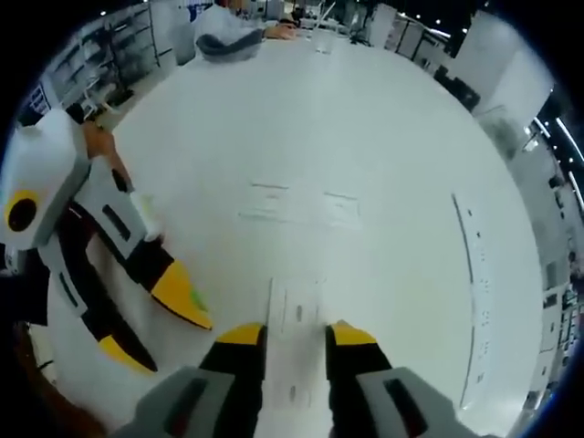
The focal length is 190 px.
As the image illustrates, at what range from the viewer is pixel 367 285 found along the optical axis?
5.63 inches

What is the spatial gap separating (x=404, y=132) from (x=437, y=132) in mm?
134

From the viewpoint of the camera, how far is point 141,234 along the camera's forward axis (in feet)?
0.28

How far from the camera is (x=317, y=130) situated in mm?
211

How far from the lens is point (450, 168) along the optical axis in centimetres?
23.1

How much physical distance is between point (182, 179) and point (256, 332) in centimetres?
15.7

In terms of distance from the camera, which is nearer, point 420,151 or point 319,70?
point 420,151

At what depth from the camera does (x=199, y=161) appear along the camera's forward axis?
174mm

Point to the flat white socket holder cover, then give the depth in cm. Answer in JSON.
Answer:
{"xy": [293, 316], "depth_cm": 12.8}

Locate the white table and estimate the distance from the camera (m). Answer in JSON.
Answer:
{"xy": [383, 137], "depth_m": 0.226}

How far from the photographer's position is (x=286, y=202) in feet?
0.54

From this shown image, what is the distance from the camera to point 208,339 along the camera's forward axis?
0.373ft

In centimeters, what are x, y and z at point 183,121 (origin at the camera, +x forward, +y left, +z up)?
(20.1, 15.2, 15.2)

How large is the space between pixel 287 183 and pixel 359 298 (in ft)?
0.38

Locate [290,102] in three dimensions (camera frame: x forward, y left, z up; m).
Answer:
(0.234, 0.005, 0.188)

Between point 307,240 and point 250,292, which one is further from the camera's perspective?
point 307,240

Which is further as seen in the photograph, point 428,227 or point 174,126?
point 174,126

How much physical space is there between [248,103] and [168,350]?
30.2 centimetres

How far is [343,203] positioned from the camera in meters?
0.17
